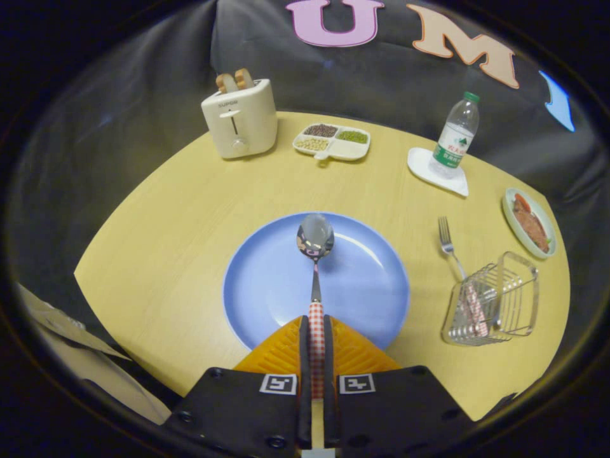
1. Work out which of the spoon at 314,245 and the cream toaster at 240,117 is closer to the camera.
The spoon.
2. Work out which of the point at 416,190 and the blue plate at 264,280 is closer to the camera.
The blue plate at 264,280.
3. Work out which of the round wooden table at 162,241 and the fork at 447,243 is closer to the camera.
The fork.
